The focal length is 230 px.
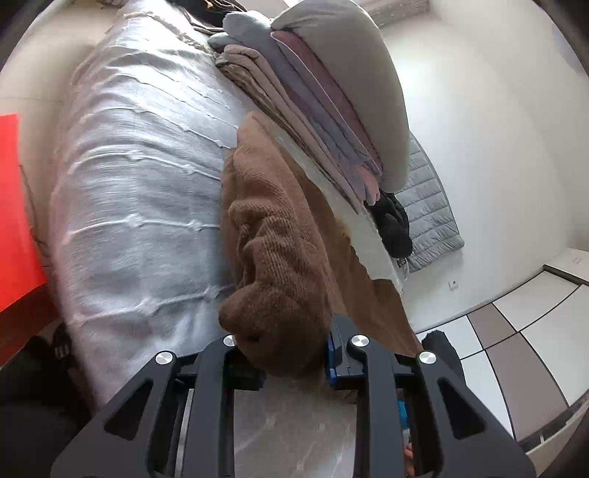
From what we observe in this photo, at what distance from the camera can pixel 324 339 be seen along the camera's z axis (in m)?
0.085

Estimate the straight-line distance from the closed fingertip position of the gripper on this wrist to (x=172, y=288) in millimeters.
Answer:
100

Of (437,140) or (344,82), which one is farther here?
(437,140)

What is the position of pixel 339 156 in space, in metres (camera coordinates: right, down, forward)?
(0.176, -0.313, 0.792)

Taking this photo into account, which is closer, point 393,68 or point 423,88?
point 393,68

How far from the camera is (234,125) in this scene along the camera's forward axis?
381mm

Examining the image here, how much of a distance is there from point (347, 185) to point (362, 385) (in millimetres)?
877

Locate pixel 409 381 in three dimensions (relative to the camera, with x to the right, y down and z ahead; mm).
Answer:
(42, 50, 61)

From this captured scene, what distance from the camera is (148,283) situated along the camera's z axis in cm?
14.4

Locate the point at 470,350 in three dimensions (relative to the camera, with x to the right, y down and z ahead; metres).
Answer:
(1.319, 0.813, 1.144)

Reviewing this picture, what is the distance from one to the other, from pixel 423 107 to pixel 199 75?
2303 mm

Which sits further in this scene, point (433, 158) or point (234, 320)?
point (433, 158)

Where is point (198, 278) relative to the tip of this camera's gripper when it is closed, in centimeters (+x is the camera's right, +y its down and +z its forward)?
(-8.2, -0.2, 5.4)

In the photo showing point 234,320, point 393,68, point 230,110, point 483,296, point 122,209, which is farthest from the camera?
point 483,296

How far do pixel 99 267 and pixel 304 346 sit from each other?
0.153m

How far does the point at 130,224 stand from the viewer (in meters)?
0.148

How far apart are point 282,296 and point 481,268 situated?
238.2 centimetres

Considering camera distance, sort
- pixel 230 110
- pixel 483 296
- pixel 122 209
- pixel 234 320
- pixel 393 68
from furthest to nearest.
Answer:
pixel 483 296
pixel 393 68
pixel 230 110
pixel 122 209
pixel 234 320

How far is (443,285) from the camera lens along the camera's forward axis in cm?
179.9

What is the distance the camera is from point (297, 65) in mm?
511

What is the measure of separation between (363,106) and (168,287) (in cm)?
74.0

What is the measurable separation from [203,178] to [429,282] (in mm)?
2210

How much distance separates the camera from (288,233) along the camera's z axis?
0.308 feet

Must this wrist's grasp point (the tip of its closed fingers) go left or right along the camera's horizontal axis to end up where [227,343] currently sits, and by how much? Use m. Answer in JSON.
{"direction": "left", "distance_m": 0.025}

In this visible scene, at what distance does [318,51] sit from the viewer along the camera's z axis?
471mm

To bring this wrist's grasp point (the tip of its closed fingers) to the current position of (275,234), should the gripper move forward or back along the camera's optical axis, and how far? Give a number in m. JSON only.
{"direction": "back", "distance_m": 0.039}

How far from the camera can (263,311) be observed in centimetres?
7.5
